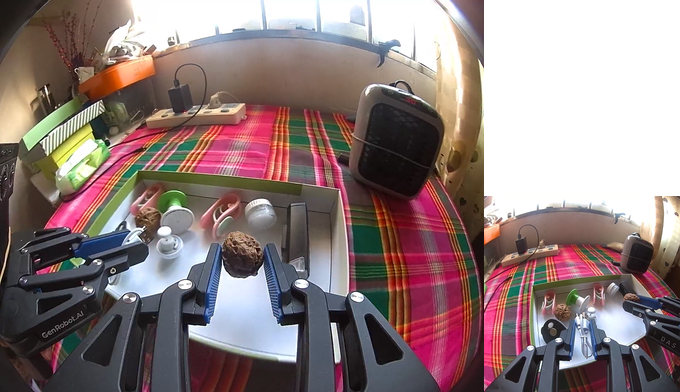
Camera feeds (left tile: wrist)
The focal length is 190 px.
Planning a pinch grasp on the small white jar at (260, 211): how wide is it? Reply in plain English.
Maybe 2.7 centimetres.
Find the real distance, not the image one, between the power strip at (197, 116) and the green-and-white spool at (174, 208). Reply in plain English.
I get 28.7 centimetres.
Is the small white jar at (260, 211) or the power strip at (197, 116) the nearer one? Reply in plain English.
That would be the small white jar.
